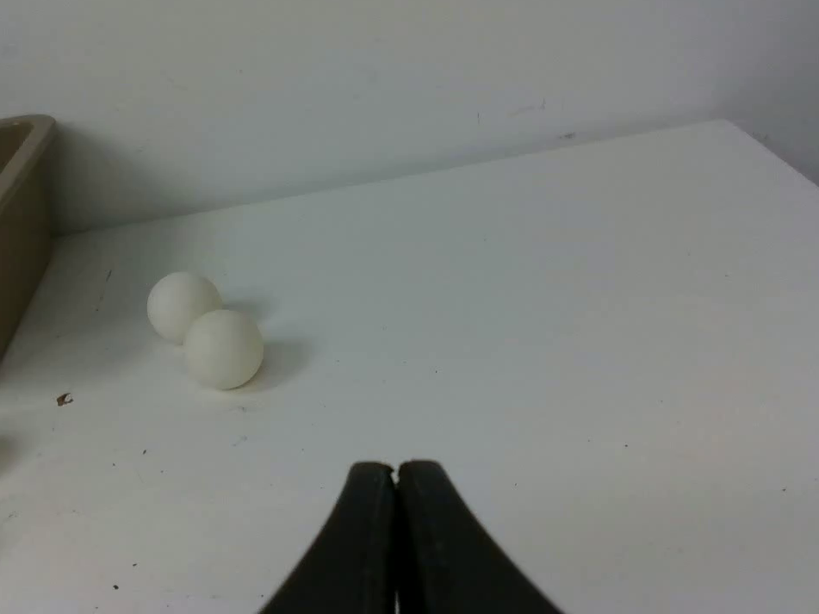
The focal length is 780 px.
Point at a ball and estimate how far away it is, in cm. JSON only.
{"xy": [225, 348], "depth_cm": 38.7}
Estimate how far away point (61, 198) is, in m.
0.576
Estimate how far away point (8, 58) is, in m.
0.507
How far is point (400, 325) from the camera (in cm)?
43.4
